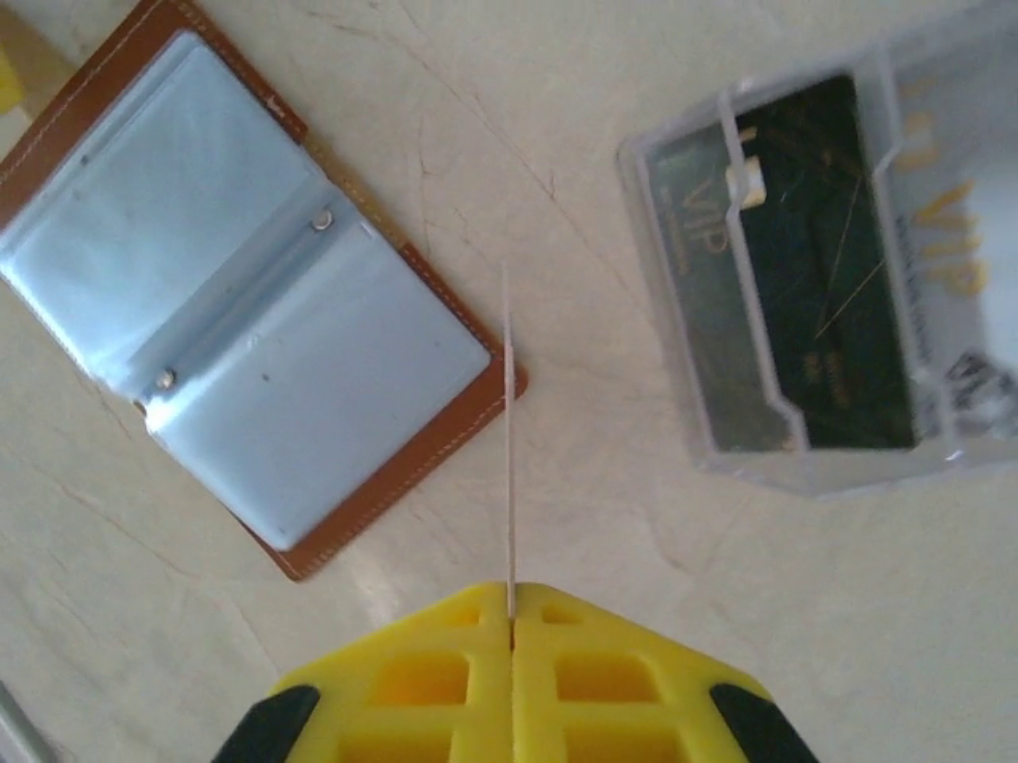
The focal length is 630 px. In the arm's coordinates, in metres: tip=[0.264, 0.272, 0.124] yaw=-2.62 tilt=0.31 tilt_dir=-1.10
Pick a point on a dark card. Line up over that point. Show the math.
Dark card: pixel (818, 269)
Going straight down, the gripper lands at: (504, 441)
Offset right in the image ≈ 0.079 m
Offset up in the image ≈ 0.053 m
Image right, in the arm's axes = (cos(yaw), sin(yaw)) = (cos(-2.62), sin(-2.62)) = (-0.867, -0.498)
Image up, in the arm's axes = (-sin(yaw), cos(yaw)) = (0.498, -0.867)
Move = offset right · image right + offset up · image up = 0.079 · (-0.867, -0.498) + 0.053 · (0.498, -0.867) = (-0.042, -0.085) m
Target = tip + move = (0.264, 0.272) + (-0.042, -0.085) = (0.222, 0.187) m
Length of the move = √((-0.042)² + (-0.085)²) = 0.095 m
Lined up to begin with (within 0.02 m)? 0.095 ≥ 0.02, so no
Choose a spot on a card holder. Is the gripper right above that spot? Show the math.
Card holder: pixel (240, 301)
Going straight down, the gripper lands at: (504, 441)
Offset right in the image ≈ -0.078 m
Offset up in the image ≈ 0.046 m
Image right, in the arm's axes = (cos(yaw), sin(yaw)) = (cos(-2.62), sin(-2.62)) = (-0.867, -0.498)
Image up, in the arm's axes = (-sin(yaw), cos(yaw)) = (0.498, -0.867)
Move = offset right · image right + offset up · image up = -0.078 · (-0.867, -0.498) + 0.046 · (0.498, -0.867) = (0.091, -0.001) m
Target = tip + move = (0.264, 0.272) + (0.091, -0.001) = (0.355, 0.271) m
Length of the move = √(0.091² + (-0.001)²) = 0.091 m
Lined up (within 0.02 m)? 0.091 ≥ 0.02, so no
